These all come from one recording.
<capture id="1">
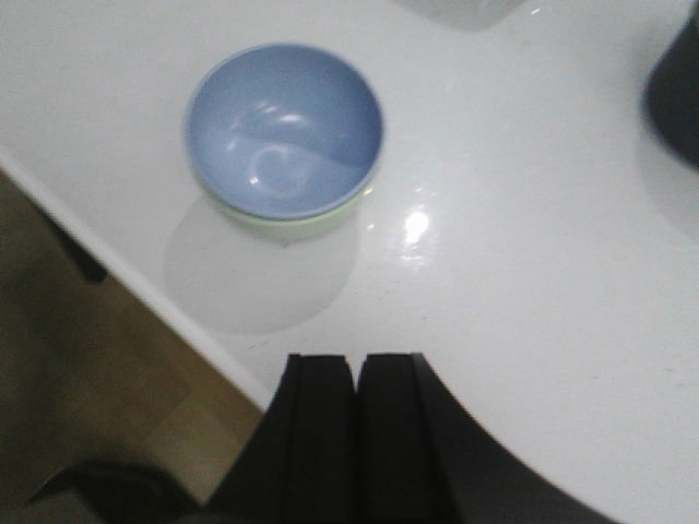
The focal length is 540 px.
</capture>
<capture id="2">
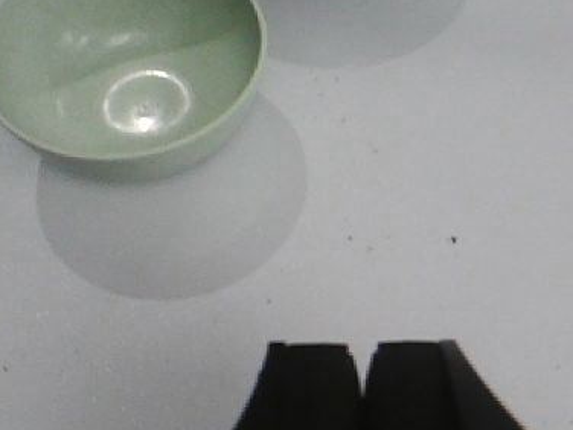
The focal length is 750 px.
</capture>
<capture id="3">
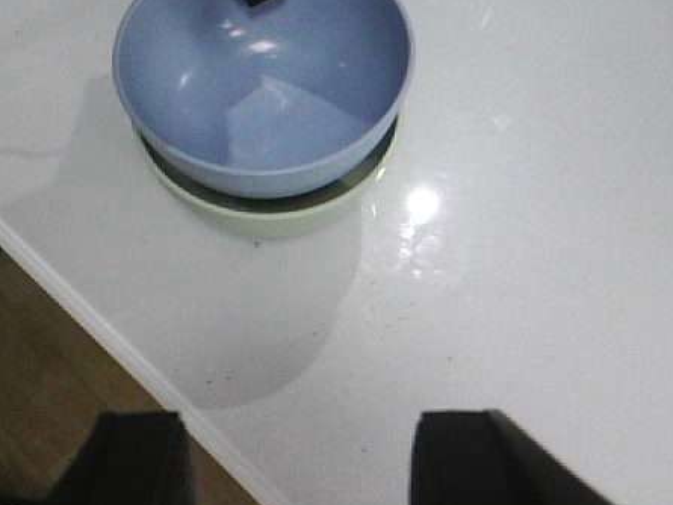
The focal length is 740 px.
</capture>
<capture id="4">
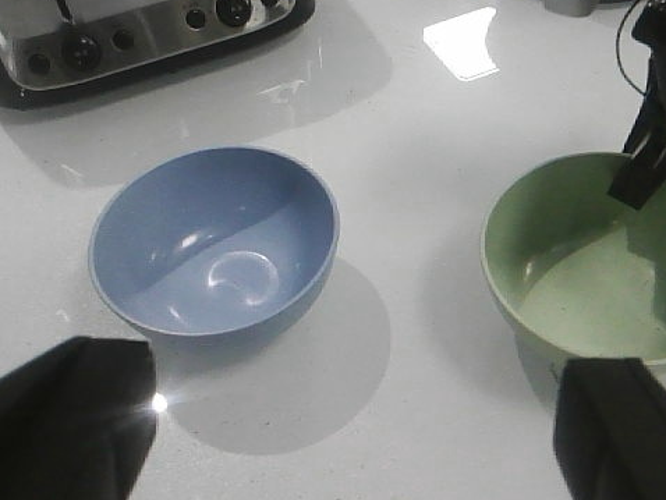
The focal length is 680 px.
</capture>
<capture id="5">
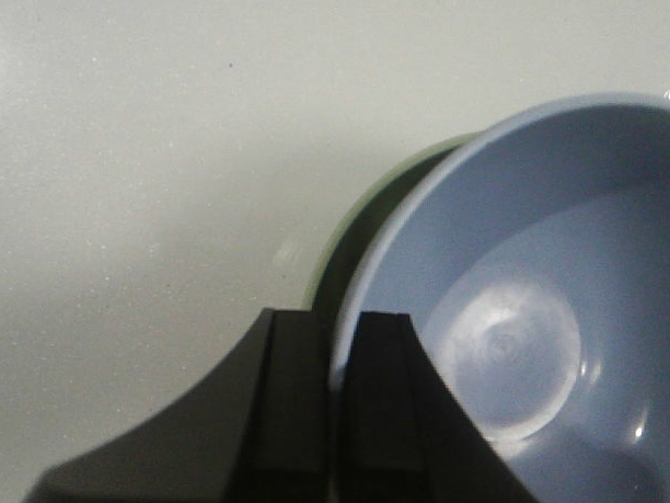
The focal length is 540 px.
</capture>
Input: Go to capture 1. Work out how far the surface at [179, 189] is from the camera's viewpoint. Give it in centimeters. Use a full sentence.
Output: The z-distance from the camera to the surface at [179, 189] is 42.5cm.
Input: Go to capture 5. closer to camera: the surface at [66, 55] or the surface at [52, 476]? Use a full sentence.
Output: From the camera's viewpoint, the closer of the surface at [66, 55] and the surface at [52, 476] is the surface at [52, 476].
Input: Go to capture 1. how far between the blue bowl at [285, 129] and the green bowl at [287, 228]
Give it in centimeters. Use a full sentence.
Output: The straight-line distance between the blue bowl at [285, 129] and the green bowl at [287, 228] is 10.8cm.
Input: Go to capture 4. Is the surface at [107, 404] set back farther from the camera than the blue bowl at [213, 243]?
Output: No.
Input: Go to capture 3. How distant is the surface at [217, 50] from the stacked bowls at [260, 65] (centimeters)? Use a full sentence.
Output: The distance from the stacked bowls at [260, 65] to the surface at [217, 50] is 2.5cm.
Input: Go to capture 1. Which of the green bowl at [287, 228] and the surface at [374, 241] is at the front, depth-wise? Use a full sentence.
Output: Looking at the green bowl at [287, 228] and the surface at [374, 241], the camera sits closer to the green bowl at [287, 228].
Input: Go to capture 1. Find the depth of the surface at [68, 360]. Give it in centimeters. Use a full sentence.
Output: Seen from the camera, the surface at [68, 360] lies at a depth of 113.2cm.
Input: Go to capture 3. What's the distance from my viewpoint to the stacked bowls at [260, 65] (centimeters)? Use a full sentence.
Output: The distance between the lens and the stacked bowls at [260, 65] is 40.9cm.
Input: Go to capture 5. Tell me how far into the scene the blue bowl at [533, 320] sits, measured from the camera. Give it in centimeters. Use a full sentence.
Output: Measured from the camera, the blue bowl at [533, 320] is 16.4cm away.
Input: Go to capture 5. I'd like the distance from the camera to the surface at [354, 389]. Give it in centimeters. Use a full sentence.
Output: The surface at [354, 389] is at a depth of 8.9cm.
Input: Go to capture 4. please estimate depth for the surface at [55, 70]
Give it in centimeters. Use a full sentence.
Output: Along the camera's viewing axis, the surface at [55, 70] is 50.4cm out.
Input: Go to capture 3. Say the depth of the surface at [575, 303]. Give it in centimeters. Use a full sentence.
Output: The scene depth at the surface at [575, 303] is 39.8cm.
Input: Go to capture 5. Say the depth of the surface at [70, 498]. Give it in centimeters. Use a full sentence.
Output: The camera's distance to the surface at [70, 498] comes out to 5.9cm.
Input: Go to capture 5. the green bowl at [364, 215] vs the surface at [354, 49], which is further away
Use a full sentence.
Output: Out of the green bowl at [364, 215] and the surface at [354, 49], the one further from the camera is the surface at [354, 49].
